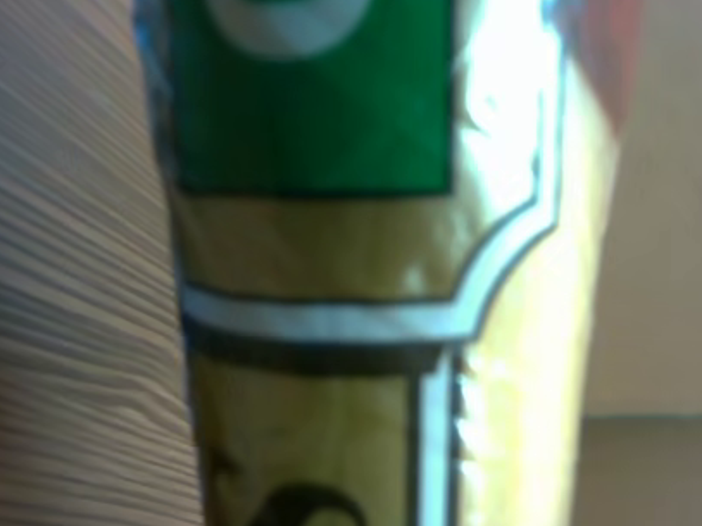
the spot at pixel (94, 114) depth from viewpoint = 6 inches
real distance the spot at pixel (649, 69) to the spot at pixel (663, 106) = 1 inch
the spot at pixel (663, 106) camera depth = 10 inches
